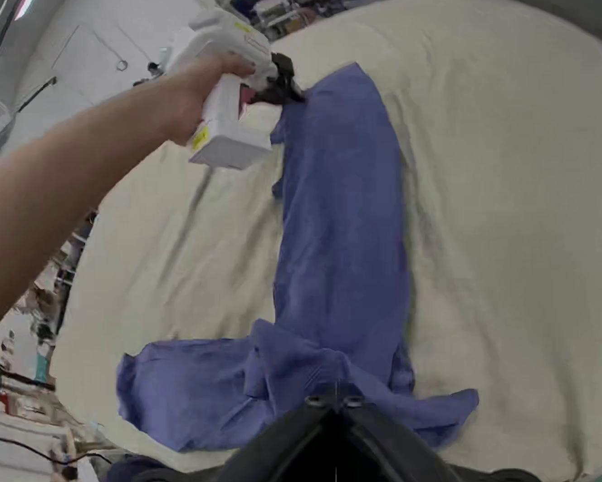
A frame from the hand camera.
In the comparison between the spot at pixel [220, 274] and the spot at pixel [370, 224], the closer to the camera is the spot at pixel [370, 224].
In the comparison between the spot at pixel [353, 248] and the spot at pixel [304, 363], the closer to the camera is the spot at pixel [304, 363].
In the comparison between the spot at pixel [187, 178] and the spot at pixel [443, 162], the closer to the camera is the spot at pixel [443, 162].
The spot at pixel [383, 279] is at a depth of 191 mm.
